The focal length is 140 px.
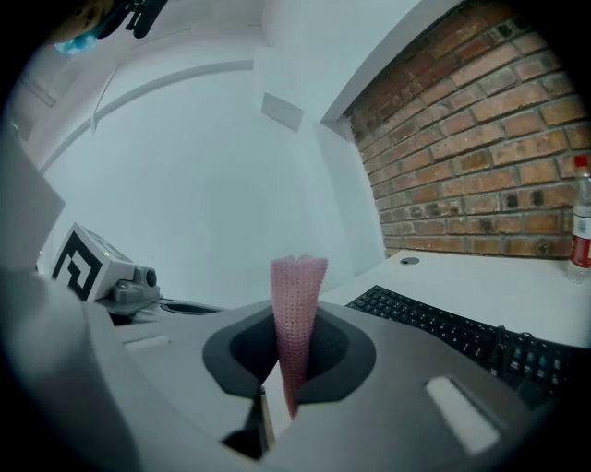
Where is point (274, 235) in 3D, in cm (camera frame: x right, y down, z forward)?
(-9.8, 2.0, 63.8)

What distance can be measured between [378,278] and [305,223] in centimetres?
40.4

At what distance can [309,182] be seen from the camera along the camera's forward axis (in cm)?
68.2

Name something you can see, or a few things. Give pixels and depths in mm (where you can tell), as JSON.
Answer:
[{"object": "cloth", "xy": [297, 287], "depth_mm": 71}, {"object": "keyboard", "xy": [434, 324]}]

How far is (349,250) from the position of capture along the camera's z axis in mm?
576

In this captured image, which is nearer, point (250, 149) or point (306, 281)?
point (306, 281)

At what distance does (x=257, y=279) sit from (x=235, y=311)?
0.587 m

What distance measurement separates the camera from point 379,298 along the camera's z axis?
254 millimetres

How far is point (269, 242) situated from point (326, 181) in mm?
378

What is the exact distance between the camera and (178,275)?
511 mm

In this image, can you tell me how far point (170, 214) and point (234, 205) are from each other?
12.14 inches

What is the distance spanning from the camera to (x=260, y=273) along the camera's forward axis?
2.027ft

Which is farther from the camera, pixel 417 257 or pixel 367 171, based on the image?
pixel 367 171

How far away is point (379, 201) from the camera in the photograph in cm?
56.9

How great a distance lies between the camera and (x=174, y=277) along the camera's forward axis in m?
0.505

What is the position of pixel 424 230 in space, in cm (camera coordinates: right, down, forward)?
(46.4, -0.4, 39.8)

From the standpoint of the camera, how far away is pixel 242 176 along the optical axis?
60.4 cm
